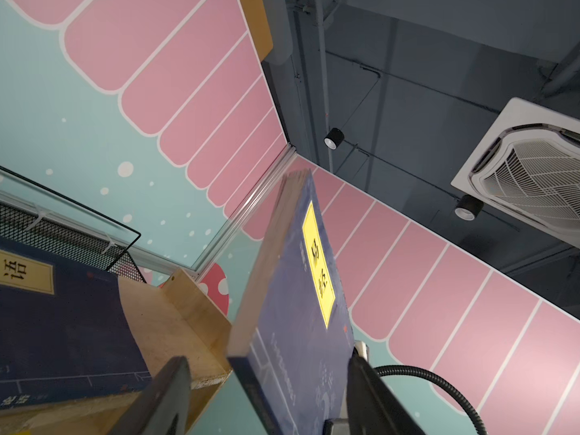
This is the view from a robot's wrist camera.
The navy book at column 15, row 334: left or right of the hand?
Left
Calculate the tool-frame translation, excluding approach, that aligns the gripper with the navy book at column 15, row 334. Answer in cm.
Left 17.2 cm, down 6.4 cm
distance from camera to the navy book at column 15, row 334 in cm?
18.7 cm
